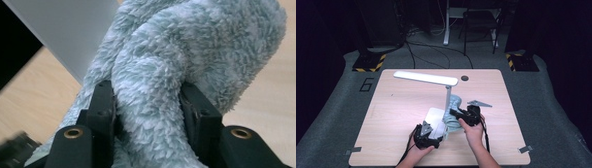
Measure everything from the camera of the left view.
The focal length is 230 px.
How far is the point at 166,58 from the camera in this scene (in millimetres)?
86

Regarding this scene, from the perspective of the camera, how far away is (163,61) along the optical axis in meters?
0.085

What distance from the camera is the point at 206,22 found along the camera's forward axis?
8.7 centimetres

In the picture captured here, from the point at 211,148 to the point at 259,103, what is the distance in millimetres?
169

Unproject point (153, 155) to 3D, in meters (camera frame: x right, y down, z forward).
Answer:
(0.001, 0.022, 0.071)

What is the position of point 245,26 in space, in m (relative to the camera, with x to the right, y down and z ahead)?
(0.038, -0.023, 0.093)

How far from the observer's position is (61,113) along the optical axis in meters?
0.328

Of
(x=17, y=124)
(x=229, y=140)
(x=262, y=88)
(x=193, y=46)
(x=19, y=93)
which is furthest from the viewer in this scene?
(x=19, y=93)

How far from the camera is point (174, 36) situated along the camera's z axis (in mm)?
86

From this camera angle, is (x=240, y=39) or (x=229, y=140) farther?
(x=240, y=39)

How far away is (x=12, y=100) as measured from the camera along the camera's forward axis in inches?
16.22

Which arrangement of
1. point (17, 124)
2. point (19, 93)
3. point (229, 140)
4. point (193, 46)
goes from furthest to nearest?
point (19, 93) > point (17, 124) > point (193, 46) > point (229, 140)

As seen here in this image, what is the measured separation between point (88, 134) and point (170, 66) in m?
0.039

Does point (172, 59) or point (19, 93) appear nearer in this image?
point (172, 59)

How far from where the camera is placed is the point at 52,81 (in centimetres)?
39.7

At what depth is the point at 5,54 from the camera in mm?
1014

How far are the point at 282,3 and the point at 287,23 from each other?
4.1cm

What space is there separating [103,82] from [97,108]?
1.8cm

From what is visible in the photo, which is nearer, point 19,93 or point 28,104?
point 28,104

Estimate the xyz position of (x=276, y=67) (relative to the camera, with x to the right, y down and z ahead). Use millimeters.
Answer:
(129, -17, 241)

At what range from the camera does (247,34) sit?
9.5 centimetres

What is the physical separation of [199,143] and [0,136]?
388mm
